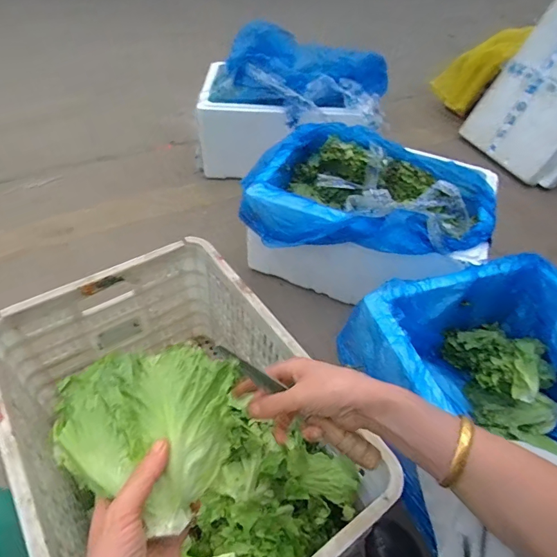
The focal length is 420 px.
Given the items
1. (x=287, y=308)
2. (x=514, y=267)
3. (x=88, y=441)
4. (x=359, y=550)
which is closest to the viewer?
(x=88, y=441)

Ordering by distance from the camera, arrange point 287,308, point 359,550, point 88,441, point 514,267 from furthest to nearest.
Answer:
point 287,308 > point 514,267 > point 359,550 > point 88,441

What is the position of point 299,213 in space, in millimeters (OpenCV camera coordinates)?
(53, -166, 1052)

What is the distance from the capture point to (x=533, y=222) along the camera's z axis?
4.521 feet

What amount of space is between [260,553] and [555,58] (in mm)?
2048

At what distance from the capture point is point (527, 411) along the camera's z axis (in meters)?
0.88

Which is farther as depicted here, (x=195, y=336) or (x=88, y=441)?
(x=195, y=336)

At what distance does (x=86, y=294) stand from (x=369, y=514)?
2.010 ft

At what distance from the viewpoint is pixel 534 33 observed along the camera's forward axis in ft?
5.81

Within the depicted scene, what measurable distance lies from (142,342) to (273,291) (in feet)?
1.33

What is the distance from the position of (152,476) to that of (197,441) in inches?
1.85

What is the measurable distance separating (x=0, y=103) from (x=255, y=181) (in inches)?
65.48

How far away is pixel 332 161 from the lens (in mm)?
1232

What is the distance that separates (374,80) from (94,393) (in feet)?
4.92

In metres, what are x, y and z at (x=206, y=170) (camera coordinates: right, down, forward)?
(-0.287, -0.433, 1.671)

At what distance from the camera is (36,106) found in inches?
82.46

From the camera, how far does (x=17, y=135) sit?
6.677ft

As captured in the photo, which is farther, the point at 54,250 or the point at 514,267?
the point at 54,250

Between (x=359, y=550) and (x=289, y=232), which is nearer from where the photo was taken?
(x=359, y=550)

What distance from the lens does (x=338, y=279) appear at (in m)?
1.15

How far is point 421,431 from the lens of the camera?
0.38 metres

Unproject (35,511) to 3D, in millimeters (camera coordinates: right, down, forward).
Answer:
(-298, 286, 525)

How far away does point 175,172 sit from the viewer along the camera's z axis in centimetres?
186.1
